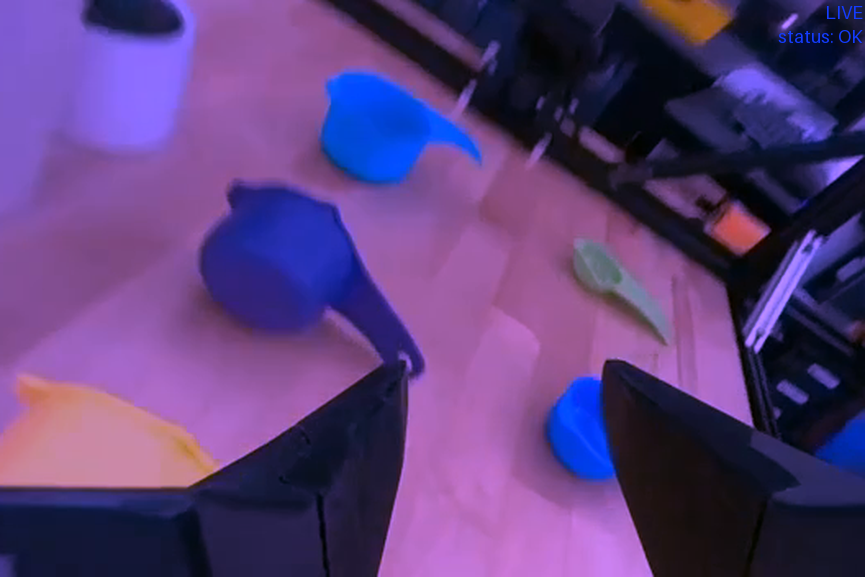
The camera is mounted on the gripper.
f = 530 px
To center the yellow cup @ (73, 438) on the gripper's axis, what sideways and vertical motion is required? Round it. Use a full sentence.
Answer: For the TCP to aim directly at the yellow cup @ (73, 438), the required in-plane correction is 5 inches to the left and 2 inches down.
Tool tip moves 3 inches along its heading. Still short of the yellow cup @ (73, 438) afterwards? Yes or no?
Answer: No
